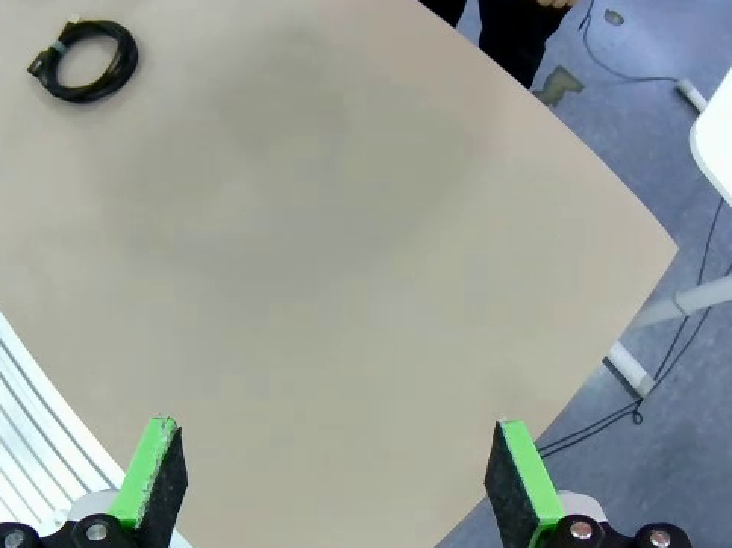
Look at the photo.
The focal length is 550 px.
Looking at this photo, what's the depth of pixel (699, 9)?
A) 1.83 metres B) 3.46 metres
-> A)
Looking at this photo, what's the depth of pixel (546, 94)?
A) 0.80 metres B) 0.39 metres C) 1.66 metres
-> C)
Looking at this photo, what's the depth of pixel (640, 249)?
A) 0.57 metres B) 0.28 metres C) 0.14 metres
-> A)
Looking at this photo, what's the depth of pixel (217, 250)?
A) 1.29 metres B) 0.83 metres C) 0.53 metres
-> C)
